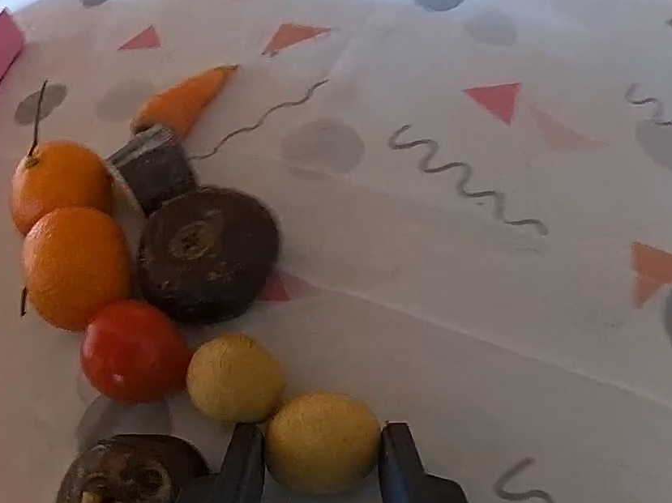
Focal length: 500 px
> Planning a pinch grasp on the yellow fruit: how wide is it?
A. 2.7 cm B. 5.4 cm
A
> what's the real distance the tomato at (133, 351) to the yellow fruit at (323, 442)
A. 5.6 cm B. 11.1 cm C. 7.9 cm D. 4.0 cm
A
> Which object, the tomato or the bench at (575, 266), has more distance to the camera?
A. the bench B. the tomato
A
